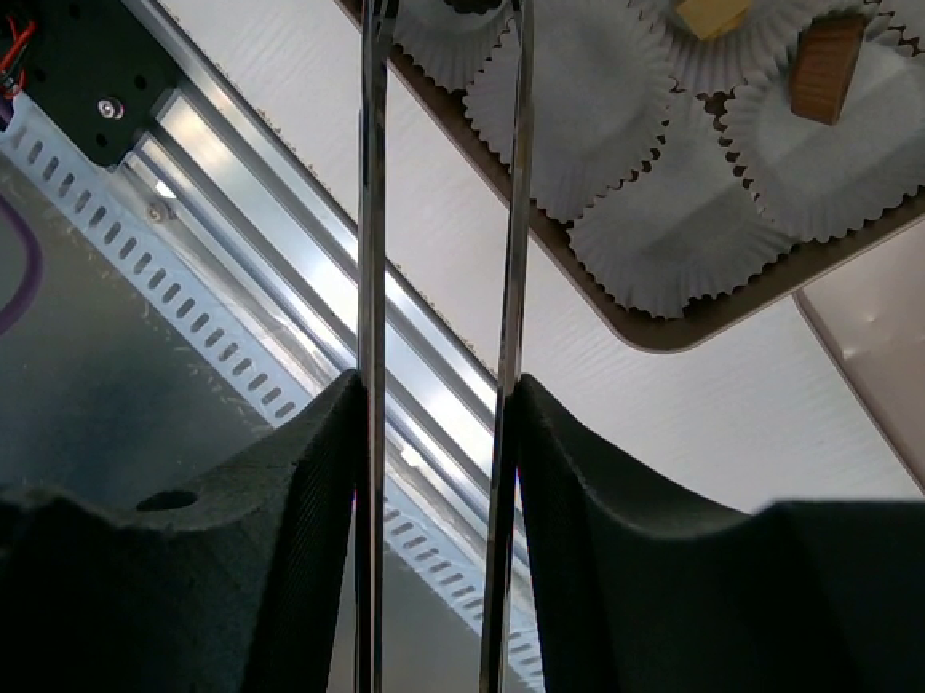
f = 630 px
Q: What lateral direction should the gripper take to retreat from the tan cube seen at x=714, y=10?
A: Left.
Q: Toward which side of the picture must the tray seen at x=810, y=261 be pushed to come into line with the gripper?
A: Left.
Q: If someone slid the tan cube seen at x=714, y=10 over to the tray seen at x=810, y=261, would it travel up or down in the frame?
A: Down.
